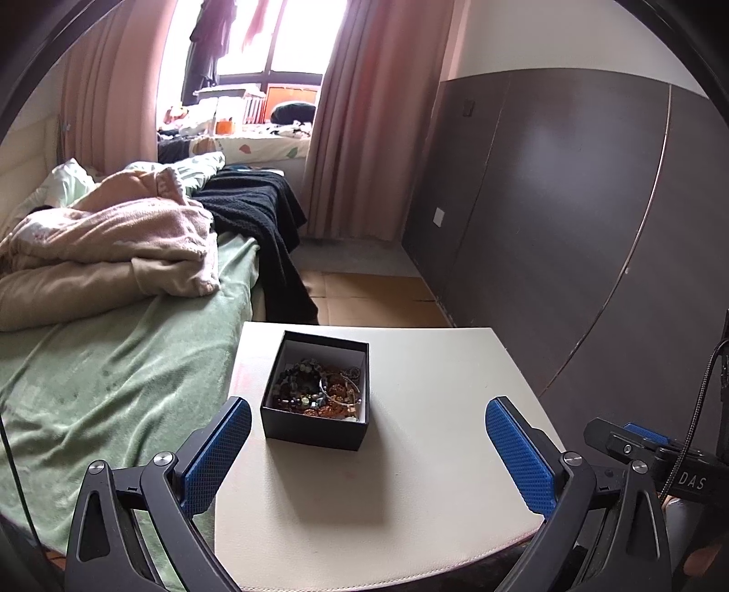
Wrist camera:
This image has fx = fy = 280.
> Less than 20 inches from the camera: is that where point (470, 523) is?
Yes.
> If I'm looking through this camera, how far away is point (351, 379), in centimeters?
34.3 centimeters.
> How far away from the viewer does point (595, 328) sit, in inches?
21.1 inches.
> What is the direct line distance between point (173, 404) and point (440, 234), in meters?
1.354 meters.
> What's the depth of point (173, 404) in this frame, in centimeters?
26.4 centimeters.
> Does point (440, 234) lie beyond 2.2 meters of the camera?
No.
